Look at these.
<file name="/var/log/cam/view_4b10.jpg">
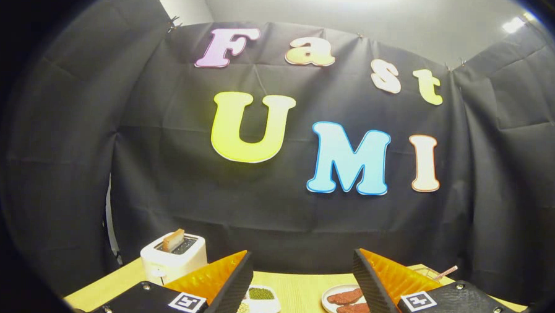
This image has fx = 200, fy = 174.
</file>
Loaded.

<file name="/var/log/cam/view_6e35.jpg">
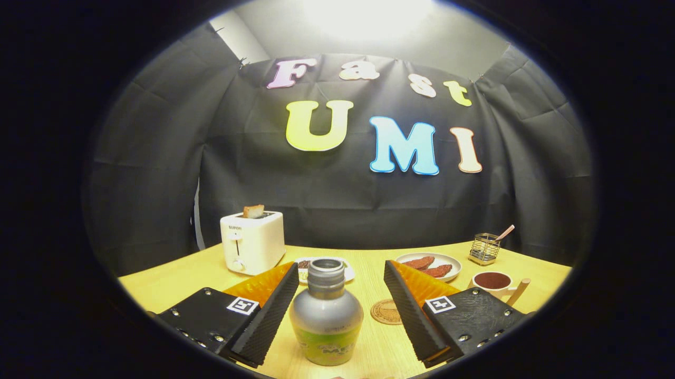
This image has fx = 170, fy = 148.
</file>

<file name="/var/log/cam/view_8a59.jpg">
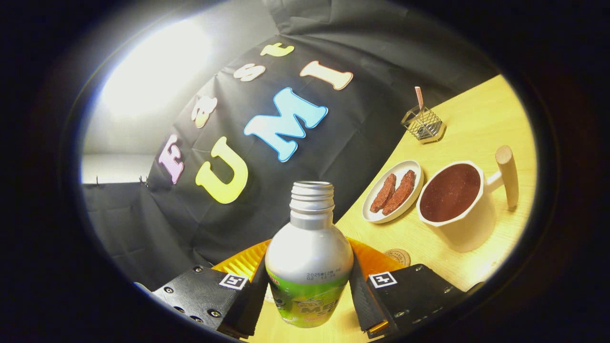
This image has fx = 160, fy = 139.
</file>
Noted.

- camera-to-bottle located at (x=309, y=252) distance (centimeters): 8.7
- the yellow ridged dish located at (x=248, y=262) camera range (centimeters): 9.1
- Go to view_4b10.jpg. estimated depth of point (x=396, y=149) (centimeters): 73.5
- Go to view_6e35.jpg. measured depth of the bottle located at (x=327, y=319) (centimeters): 9.9
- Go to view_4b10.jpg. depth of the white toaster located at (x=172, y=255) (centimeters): 36.7
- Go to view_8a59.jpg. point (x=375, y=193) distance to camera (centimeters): 46.3
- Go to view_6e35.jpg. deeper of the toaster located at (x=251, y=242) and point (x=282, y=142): point (x=282, y=142)
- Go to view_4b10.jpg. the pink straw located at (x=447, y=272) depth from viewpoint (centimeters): 33.2
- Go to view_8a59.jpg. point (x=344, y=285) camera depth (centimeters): 9.1
